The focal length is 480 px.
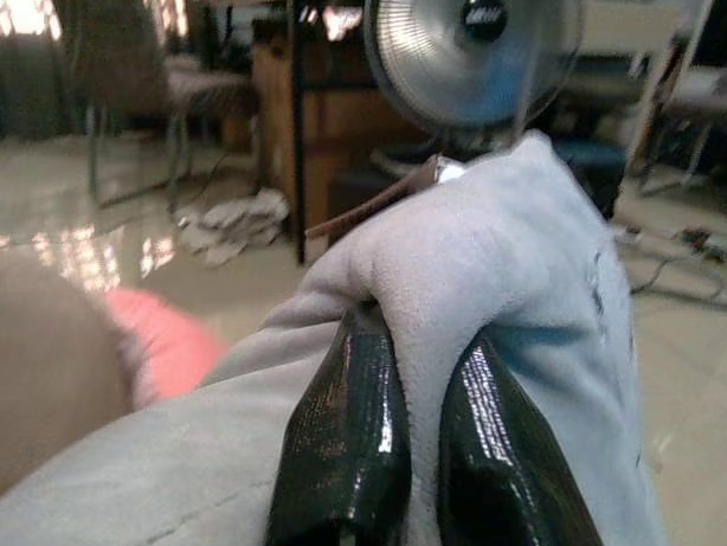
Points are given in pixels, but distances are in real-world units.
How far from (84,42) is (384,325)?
153.1 cm

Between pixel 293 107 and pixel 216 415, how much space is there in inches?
43.54

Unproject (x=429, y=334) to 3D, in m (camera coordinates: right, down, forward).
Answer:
(0.009, 0.009, 0.068)

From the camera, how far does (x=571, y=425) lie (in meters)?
0.103

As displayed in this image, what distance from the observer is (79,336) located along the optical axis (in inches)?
17.64

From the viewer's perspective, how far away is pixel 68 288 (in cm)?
50.3

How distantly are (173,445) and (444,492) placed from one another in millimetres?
48

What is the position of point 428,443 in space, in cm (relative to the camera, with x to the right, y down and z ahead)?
(0.9, 2.3, 6.5)

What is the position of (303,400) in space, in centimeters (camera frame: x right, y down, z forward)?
(-0.8, 1.8, 6.7)

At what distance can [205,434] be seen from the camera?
85 millimetres

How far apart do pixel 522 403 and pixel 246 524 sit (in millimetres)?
42

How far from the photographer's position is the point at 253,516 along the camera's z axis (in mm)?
68

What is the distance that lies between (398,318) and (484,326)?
2.0 cm

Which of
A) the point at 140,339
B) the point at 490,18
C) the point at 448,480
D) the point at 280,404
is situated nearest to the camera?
the point at 448,480

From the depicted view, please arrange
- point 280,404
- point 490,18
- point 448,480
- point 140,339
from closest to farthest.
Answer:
point 448,480
point 280,404
point 140,339
point 490,18

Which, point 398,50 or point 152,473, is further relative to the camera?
point 398,50

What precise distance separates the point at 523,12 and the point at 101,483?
1094mm

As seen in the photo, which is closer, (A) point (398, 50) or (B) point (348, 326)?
(B) point (348, 326)

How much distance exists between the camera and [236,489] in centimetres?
7.2

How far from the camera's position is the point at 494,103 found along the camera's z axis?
99.4 centimetres

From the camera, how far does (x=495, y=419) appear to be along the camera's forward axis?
6.1 cm

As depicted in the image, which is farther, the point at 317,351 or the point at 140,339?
the point at 140,339

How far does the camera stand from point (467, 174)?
14.7 cm
